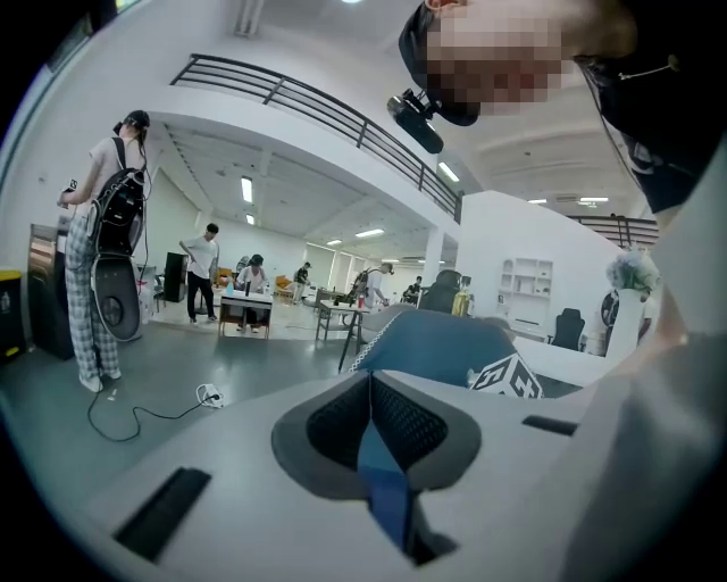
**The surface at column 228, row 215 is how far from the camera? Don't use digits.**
Four hundred fifty-two centimetres.

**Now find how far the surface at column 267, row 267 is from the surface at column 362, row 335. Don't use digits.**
Five hundred forty-eight centimetres.

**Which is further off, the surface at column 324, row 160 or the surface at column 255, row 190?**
The surface at column 255, row 190.

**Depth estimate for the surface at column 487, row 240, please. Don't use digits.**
Three hundred eighteen centimetres.

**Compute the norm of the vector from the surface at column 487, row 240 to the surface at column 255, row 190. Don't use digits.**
Five hundred thirty-one centimetres.

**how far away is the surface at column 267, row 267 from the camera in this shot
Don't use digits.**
Five hundred forty-seven centimetres.

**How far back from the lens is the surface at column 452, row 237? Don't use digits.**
Three hundred sixty-six centimetres.

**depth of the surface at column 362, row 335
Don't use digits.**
One hundred thirty-four centimetres.

